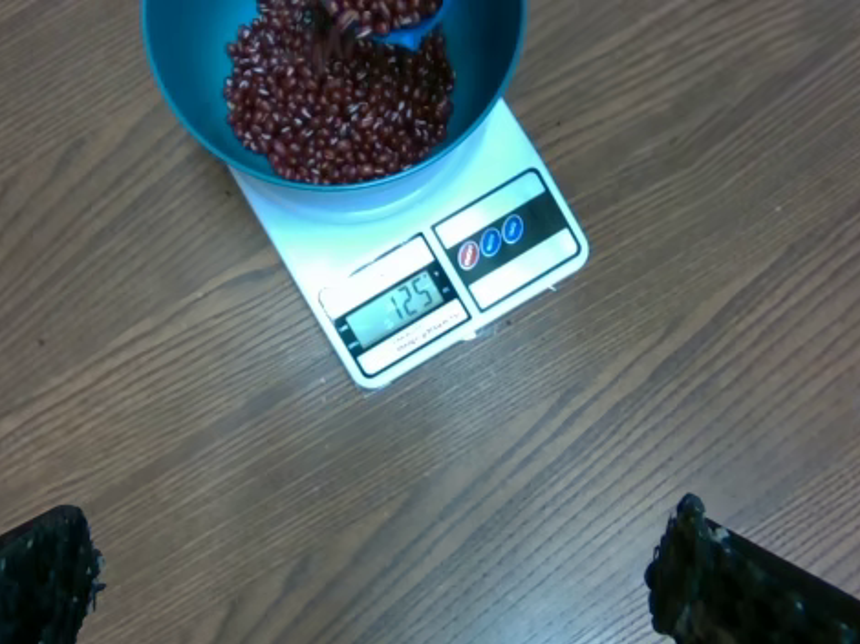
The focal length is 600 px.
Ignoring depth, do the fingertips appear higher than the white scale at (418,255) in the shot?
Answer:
no
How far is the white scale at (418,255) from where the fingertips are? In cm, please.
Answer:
25 cm
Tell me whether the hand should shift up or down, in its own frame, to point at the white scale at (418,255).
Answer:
down
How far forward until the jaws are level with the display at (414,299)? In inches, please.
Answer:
9 in
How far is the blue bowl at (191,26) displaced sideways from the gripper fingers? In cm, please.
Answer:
left by 10 cm
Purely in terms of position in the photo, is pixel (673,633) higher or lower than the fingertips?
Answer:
lower
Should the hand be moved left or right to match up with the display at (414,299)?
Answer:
right
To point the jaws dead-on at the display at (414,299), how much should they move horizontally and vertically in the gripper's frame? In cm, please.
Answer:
right by 2 cm, down by 6 cm
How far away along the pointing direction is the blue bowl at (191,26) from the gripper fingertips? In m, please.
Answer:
0.25 m
